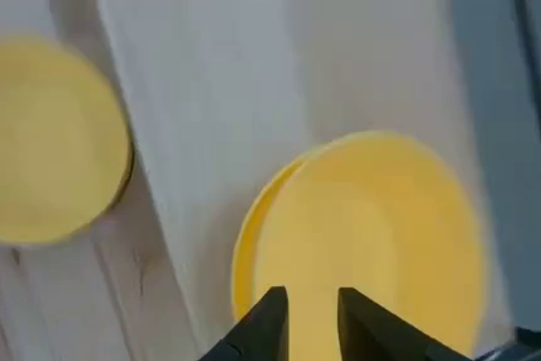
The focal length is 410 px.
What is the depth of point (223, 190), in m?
0.20
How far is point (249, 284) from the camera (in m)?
0.16
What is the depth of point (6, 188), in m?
0.27
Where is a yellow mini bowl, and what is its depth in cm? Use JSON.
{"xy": [17, 152], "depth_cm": 27.4}
